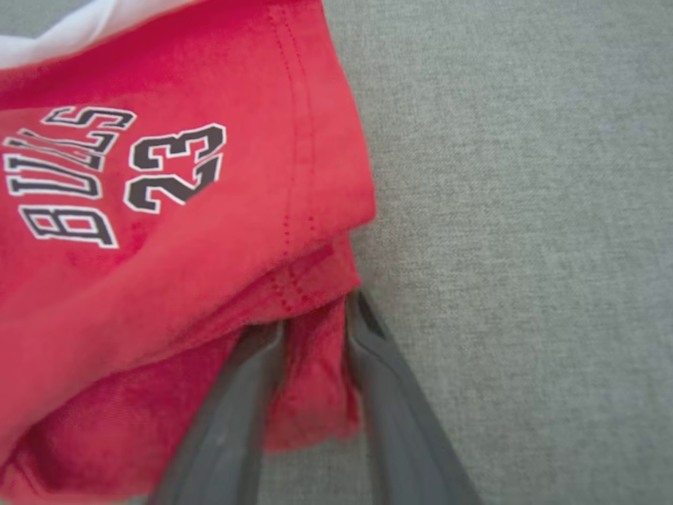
depth of the spot at (x=240, y=48)
Reply in plain English.

I'd estimate 11.4 cm.

Please report the distance between the lens and the spot at (x=115, y=214). Reply in plain English.

Somewhere near 9.1 cm.

At what distance from the camera does the spot at (x=644, y=203) appear? Reply in plain English.

10.4 cm from the camera.

distance camera the spot at (x=90, y=114)
Reply in plain English.

Close to 10.8 cm.

In this picture, how far from the camera is the spot at (x=403, y=422)? Reply in plain English.

6.0 cm, roughly.

What's the z-distance of the spot at (x=430, y=90) from the camera? Reply in plain English.

11.9 cm from the camera.

